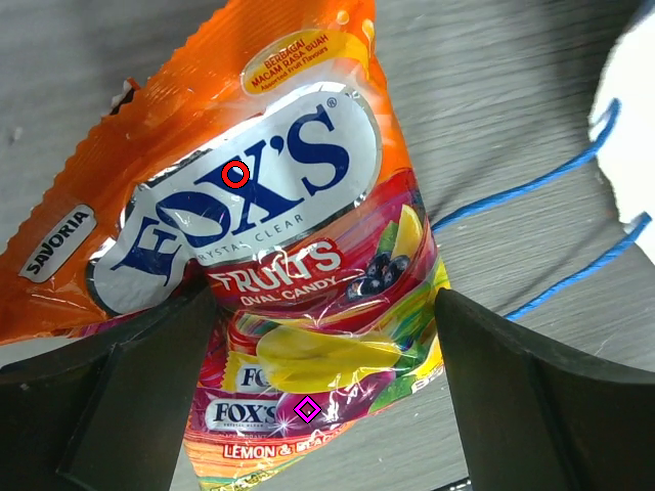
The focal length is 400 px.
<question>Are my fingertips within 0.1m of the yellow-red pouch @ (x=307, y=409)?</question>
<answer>Yes</answer>
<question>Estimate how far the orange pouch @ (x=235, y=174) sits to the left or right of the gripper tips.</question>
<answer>0.020m left</answer>
